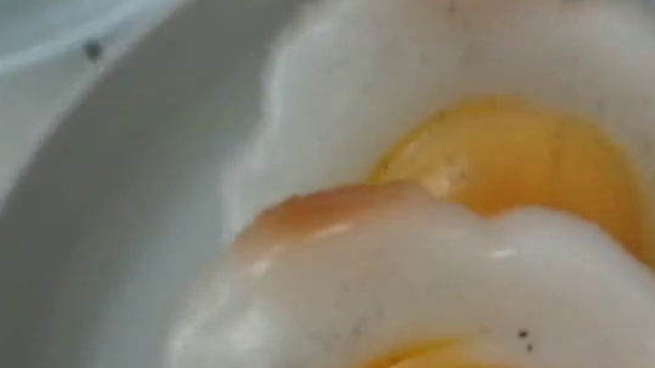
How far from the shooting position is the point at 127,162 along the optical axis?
15.7 centimetres

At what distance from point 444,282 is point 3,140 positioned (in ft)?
0.25

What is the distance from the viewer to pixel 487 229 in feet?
0.43

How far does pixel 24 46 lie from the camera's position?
15.1 cm

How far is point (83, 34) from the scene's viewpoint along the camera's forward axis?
149 millimetres

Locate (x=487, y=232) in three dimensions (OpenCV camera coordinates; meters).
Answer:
(0.019, 0.006, 0.131)

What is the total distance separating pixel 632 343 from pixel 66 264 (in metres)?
0.08

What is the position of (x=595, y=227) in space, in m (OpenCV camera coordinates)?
(0.033, 0.005, 0.135)

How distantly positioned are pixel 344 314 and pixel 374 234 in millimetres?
10

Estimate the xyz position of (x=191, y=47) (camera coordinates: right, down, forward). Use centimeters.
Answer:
(-1.8, -1.8, 14.9)

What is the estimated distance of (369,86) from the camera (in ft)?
0.49

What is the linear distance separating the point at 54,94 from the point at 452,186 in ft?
0.21

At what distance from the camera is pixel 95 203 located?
0.518 feet

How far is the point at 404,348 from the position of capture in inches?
5.09

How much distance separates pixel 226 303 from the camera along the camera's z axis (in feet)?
0.45

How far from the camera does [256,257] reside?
0.443 feet
